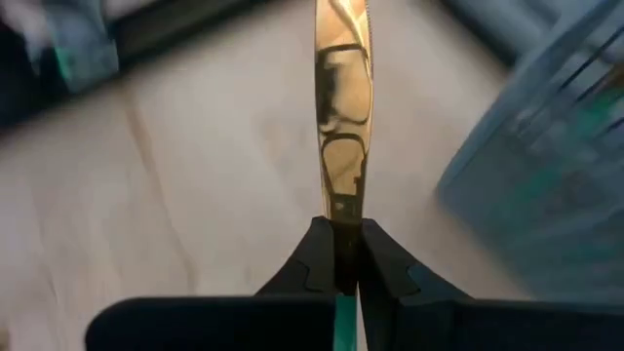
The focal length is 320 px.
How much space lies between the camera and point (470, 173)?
0.572 feet

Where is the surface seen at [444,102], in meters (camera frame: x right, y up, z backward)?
(0.114, 0.065, -0.274)

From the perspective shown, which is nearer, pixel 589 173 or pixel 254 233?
pixel 589 173

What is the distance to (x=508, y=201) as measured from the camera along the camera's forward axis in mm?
159

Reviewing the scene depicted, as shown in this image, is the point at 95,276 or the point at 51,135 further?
the point at 51,135

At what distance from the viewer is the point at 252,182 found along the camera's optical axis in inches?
10.24

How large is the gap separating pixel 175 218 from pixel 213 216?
0.031 m

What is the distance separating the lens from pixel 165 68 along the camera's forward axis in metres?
0.316

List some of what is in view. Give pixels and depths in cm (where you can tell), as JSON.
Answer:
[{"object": "teal handle", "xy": [340, 327]}, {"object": "gold-bladed knife", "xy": [340, 97], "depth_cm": 8.5}]

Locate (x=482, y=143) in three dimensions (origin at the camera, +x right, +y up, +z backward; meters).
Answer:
(0.081, 0.016, -0.150)

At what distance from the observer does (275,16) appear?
0.331 m

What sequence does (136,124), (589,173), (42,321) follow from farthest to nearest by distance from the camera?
(136,124) → (42,321) → (589,173)

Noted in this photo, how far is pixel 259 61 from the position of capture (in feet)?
1.014

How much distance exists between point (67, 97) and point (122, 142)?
86 mm

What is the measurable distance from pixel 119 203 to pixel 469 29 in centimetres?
35.4

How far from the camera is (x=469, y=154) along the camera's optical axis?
0.165 metres

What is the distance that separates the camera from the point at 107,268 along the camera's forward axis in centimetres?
24.3

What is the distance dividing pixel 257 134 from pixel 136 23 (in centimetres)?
18.4
